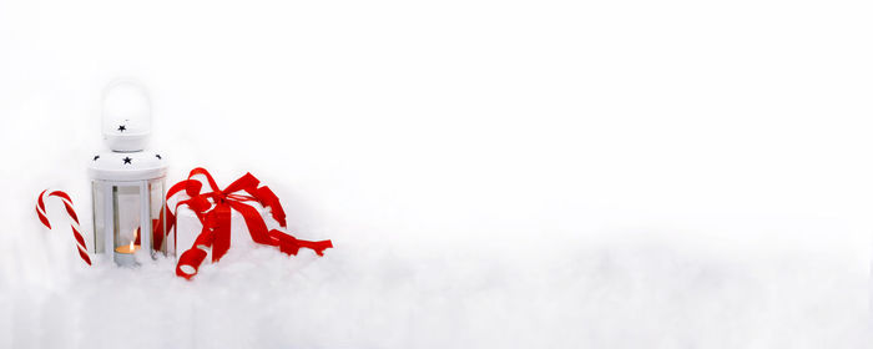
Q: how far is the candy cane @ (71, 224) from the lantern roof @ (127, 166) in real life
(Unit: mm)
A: My estimate is 128 mm.
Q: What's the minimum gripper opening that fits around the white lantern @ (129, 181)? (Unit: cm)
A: Somewhere near 9.1 cm.
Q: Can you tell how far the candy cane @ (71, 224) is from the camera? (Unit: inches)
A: Maybe 74.1 in.
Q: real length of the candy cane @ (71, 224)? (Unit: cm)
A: I make the candy cane @ (71, 224) about 10.9 cm.
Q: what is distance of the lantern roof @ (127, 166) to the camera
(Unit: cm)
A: The camera is 181.9 cm from the lantern roof @ (127, 166).
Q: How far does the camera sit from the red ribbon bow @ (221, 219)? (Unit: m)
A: About 1.831 m from the camera.
